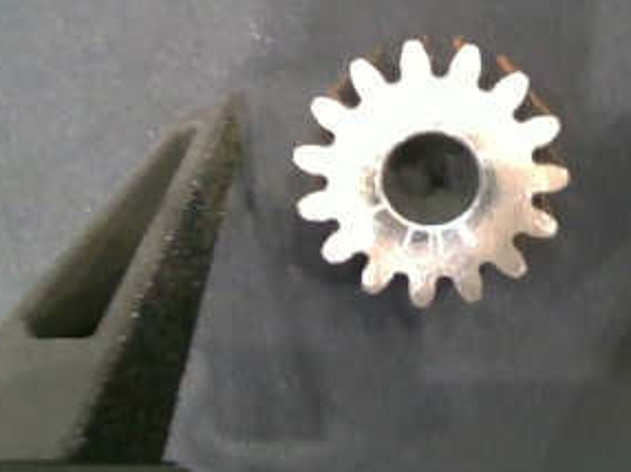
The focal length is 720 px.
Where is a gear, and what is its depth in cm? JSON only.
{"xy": [424, 118], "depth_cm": 11.3}
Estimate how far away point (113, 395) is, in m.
0.073
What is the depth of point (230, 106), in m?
0.129
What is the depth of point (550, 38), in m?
0.129
